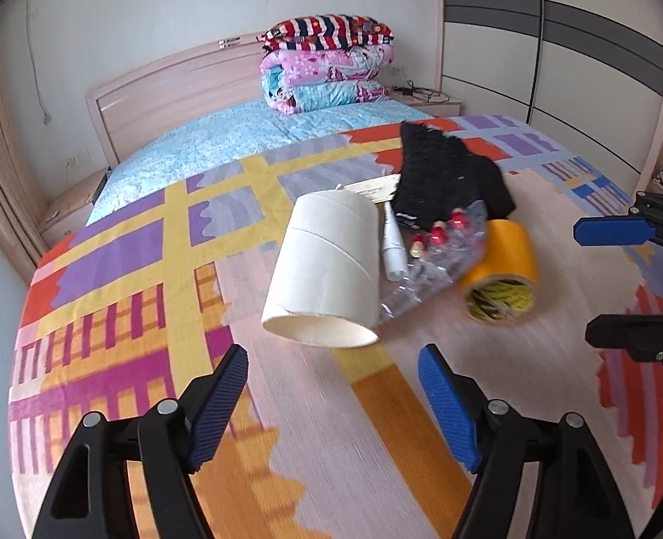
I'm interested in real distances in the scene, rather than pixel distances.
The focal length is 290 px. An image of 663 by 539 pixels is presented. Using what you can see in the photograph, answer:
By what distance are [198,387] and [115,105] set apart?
73.13 inches

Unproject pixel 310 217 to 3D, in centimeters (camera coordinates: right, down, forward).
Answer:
(-1.3, -3.1, 17.1)

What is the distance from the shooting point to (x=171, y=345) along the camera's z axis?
0.15 m

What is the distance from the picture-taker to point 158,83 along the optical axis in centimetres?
115.9

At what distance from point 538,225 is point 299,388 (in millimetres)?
234

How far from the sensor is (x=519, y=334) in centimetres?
14.1

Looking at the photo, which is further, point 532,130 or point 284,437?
point 532,130

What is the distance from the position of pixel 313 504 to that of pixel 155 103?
1857mm

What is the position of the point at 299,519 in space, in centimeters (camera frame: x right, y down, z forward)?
(-1.4, 10.7, 8.8)

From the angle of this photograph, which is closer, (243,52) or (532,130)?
(532,130)

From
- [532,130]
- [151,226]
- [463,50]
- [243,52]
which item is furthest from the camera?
[463,50]

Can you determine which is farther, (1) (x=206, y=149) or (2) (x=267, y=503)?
(1) (x=206, y=149)

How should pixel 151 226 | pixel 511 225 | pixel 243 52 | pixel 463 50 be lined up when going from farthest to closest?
pixel 463 50
pixel 243 52
pixel 151 226
pixel 511 225

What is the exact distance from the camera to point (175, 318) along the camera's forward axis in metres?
0.16

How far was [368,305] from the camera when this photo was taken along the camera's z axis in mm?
134

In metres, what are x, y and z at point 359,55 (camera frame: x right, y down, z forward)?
(0.136, -1.077, 1.147)

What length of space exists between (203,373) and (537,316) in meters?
0.20

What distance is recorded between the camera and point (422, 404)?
4.80 inches

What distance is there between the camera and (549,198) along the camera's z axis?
23.3cm

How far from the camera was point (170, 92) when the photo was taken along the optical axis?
4.040 ft

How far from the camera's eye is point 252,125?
117.7 centimetres

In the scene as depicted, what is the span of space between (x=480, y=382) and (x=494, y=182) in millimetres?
128

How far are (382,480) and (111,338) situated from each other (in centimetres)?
18.7
